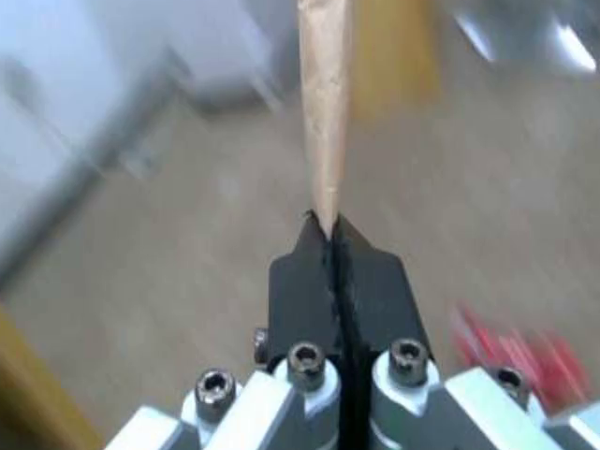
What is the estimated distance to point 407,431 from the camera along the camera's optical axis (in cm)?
9.0

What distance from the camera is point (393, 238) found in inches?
27.01

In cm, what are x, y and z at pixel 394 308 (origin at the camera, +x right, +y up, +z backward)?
(2.2, -1.5, -10.9)

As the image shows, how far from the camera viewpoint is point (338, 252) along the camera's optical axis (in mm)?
128

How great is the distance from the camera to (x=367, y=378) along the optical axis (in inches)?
3.98

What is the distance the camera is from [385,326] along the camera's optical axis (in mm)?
105

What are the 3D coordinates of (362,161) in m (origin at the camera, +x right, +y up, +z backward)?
(0.113, 0.087, -0.840)

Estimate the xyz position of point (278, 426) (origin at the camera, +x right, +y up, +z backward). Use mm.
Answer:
(-4, -25, -75)

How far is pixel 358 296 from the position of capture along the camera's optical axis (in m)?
0.112

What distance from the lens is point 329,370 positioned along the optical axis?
0.096m

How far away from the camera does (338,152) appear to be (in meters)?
0.128

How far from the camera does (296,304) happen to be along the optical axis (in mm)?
110
